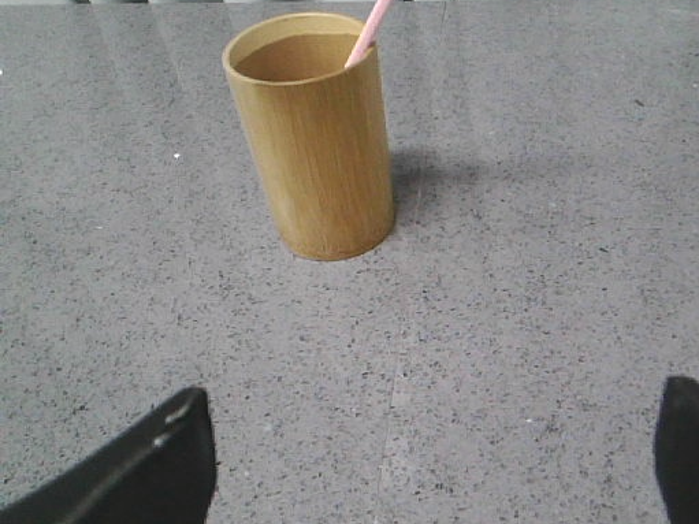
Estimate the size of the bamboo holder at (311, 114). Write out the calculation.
Physical size ≈ 14.6 cm
Opposite edges: (286, 15), (361, 253)
Apparent size = √((361 - 286)² + (253 - 15)²) = 250 px
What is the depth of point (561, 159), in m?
0.495
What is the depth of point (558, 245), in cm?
43.1
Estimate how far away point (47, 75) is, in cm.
61.4
